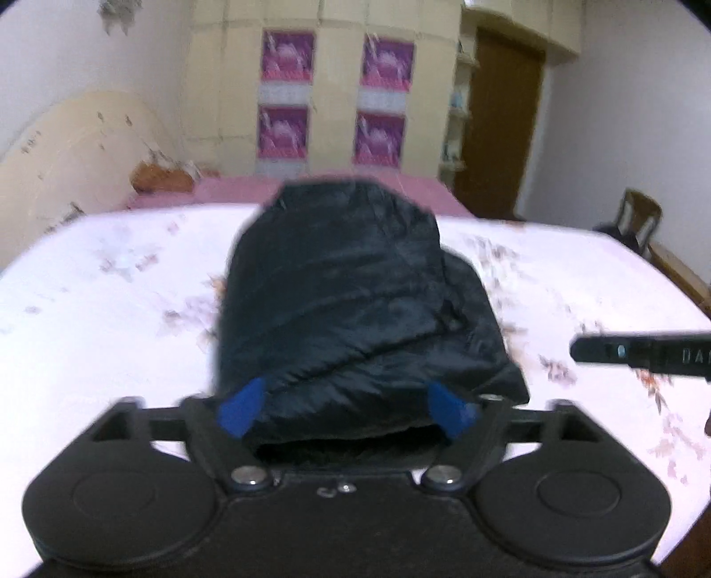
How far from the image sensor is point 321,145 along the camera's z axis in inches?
84.80

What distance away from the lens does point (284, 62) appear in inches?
69.58

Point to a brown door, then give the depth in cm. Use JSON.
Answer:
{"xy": [502, 129], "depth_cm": 255.8}

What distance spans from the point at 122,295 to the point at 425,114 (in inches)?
93.62

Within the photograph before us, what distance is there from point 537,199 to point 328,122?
2234mm

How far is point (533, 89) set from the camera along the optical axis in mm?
2317

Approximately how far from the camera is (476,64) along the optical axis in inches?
83.13

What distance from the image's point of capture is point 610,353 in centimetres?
15.1

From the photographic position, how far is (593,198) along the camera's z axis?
2151mm

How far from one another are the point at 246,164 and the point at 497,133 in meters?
2.219

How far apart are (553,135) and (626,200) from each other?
3.724ft

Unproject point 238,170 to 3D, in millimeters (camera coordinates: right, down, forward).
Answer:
(-832, -987, 2149)

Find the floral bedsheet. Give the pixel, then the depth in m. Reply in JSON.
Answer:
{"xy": [111, 334], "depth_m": 0.315}

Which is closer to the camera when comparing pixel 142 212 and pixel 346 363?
pixel 346 363

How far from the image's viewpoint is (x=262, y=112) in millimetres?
1952

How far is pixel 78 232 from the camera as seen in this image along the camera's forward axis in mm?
519

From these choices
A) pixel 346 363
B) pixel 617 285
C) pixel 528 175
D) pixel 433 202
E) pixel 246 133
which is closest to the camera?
pixel 346 363

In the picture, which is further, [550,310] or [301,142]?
[301,142]

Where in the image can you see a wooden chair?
[636, 222]

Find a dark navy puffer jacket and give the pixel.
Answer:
(351, 311)

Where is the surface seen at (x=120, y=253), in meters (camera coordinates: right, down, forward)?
(-0.396, -0.092, 0.458)
